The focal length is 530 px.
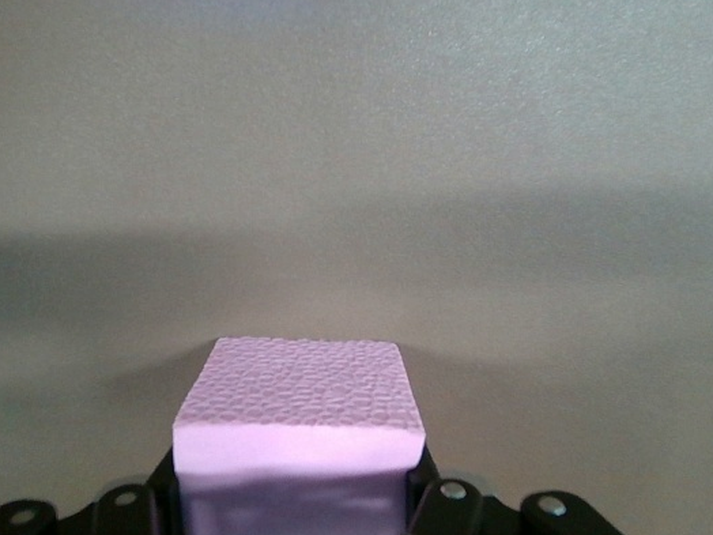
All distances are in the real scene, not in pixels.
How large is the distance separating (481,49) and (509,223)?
0.186 feet

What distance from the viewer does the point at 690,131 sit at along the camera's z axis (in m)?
0.17

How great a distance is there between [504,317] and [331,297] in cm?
6.0

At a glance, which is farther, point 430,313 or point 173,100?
point 430,313

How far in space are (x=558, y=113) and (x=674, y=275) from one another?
7.0 cm

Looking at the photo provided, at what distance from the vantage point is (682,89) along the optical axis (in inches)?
6.72

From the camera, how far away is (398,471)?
126mm

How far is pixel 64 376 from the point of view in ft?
0.59

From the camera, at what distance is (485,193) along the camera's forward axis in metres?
0.17

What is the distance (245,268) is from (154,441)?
0.234ft

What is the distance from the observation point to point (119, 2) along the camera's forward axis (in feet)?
0.51

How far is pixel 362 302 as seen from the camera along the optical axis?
18.0 centimetres

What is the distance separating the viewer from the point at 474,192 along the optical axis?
0.571 feet

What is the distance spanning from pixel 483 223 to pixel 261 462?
10.3 cm

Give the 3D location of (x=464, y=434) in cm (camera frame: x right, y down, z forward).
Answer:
(3.9, 6.0, 19.3)

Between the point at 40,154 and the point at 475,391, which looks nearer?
the point at 40,154

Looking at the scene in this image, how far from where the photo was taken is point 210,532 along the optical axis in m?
0.12

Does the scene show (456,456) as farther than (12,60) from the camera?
Yes

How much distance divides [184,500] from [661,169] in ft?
0.57

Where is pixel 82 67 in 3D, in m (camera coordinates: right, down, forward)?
(-0.085, -0.062, 0.157)

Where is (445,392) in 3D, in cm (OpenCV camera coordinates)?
(3.1, 4.4, 18.9)
